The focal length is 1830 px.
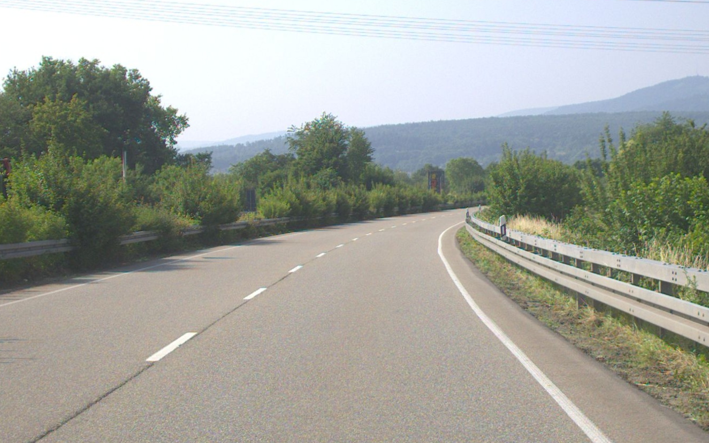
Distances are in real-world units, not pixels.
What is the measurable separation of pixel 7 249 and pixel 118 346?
15665 millimetres

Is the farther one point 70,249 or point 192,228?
point 192,228

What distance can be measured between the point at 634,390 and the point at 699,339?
2.41ft

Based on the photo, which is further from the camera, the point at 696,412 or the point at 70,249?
the point at 70,249

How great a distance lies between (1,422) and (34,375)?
3.73 meters

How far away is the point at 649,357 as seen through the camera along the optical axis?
19.3 m

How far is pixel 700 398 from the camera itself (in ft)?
49.9

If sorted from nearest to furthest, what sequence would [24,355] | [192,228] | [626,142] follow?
[24,355] → [626,142] → [192,228]

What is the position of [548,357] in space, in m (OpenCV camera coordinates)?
(2.01, 1.39, 18.97)

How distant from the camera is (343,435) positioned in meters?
12.4

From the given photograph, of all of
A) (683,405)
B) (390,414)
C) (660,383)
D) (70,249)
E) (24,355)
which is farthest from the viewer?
(70,249)

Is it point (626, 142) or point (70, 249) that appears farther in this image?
point (626, 142)

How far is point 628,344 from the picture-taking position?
21.2 metres

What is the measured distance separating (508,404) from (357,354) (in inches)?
200

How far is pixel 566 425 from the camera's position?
13.1 metres

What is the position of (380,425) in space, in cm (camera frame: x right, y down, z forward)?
(18, 144, 1303)

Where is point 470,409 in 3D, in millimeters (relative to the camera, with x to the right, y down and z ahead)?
(898, 1438, 14143)

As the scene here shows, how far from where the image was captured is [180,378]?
16466 millimetres

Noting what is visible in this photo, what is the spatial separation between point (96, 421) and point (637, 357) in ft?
26.3

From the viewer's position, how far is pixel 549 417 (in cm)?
1356

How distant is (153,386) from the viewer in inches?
624

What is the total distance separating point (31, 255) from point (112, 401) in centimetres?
2348

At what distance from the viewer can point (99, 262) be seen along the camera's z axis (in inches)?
1741
